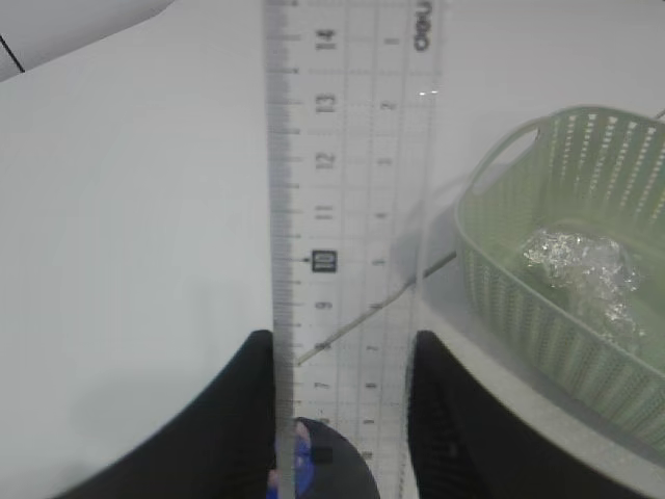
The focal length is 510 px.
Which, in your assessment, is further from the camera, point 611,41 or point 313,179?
point 611,41

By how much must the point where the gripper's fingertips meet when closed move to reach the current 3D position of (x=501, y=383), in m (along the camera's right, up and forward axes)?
(0.102, -0.062, 0.199)

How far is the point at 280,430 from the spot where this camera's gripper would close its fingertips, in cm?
2.1

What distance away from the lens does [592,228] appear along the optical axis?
1.238 feet

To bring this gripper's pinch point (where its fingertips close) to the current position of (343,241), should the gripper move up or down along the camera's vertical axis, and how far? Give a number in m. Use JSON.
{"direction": "up", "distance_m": 0.030}

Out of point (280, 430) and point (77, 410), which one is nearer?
point (280, 430)

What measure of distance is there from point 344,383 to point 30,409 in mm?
332

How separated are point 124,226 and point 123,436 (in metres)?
0.192

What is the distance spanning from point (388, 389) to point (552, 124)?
0.276m

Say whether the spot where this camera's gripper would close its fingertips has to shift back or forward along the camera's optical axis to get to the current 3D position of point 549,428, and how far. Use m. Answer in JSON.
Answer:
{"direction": "forward", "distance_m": 0.178}

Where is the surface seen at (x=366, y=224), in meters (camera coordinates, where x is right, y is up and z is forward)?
(0.007, 0.002, 0.102)

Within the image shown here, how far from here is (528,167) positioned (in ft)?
1.118

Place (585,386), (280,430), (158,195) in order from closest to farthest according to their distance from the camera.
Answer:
(280,430) < (585,386) < (158,195)

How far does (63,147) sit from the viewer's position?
1.799 feet

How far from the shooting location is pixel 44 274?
0.435m

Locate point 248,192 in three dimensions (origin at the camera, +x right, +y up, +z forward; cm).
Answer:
(-7.7, 3.6, 46.3)

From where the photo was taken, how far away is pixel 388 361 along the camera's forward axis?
0.378ft

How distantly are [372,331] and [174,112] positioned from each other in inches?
20.00

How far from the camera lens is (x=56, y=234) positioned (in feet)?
1.524

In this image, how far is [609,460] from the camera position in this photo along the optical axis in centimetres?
28.2

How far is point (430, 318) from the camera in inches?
13.97

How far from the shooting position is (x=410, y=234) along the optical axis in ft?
0.341

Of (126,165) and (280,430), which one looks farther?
(126,165)

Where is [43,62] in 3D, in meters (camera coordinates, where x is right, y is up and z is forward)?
(-0.399, 0.233, 0.709)

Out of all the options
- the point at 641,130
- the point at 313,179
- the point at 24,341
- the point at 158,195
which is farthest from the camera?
the point at 158,195

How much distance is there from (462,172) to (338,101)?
0.366 m

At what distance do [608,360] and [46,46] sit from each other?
0.759m
